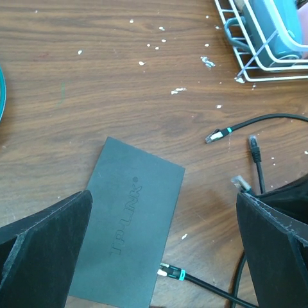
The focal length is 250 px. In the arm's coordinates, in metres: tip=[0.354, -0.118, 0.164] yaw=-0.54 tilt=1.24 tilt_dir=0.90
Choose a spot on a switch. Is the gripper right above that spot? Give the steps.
Switch: at (128, 225)
Spot straight below the gripper: (123, 221)
Error right in the image ~ 0.005 m
Error up in the image ~ -0.004 m
Image right, in the arm's axes = (cos(yaw), sin(yaw)) = (cos(-0.54), sin(-0.54)) = (0.858, -0.514)
Image up, in the arm's axes = (-sin(yaw), cos(yaw)) = (0.514, 0.858)
Move = error right * image right + error up * image up = 0.005 * (0.858, -0.514) + (-0.004) * (0.514, 0.858) = (0.002, -0.006) m
Goal = tip + move = (0.354, -0.118) + (0.002, -0.006) = (0.356, -0.124) m
Length of the move = sqrt(0.002**2 + (-0.006)**2) = 0.006 m
Lined up (within 0.02 m)? 0.006 < 0.02, so yes
